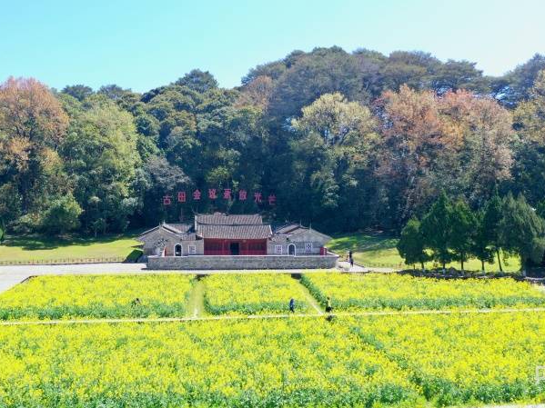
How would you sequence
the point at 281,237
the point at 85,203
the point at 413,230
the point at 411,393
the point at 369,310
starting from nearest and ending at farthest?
the point at 411,393 < the point at 369,310 < the point at 413,230 < the point at 281,237 < the point at 85,203

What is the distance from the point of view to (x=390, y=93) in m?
65.9

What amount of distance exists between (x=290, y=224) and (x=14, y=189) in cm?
3353

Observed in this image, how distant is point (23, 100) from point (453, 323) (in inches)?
2196

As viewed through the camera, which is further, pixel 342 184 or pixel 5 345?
pixel 342 184

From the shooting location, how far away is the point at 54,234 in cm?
6647

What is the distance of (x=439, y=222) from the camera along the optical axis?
140 feet

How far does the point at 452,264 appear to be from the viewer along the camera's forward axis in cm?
4726

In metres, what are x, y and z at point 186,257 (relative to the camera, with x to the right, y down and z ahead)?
(-7.23, 4.49, 46.30)

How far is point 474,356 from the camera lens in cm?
2237

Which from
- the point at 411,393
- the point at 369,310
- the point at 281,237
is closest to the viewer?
the point at 411,393

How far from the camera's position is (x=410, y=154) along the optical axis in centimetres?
6085

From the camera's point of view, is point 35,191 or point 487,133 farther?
point 35,191

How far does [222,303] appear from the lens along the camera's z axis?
32135 mm

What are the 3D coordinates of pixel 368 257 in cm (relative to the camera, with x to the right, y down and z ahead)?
(907, 510, 5298)

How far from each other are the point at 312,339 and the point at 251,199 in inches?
1881

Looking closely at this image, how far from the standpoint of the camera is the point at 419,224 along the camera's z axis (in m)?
43.9

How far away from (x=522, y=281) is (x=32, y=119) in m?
55.4

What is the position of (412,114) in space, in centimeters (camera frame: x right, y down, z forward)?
(1522, -969, 6070)

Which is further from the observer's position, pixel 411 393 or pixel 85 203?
pixel 85 203

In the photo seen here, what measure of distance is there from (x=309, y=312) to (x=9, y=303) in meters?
17.1

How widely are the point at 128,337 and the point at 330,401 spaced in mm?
10751

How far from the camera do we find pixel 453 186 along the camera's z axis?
56.2m
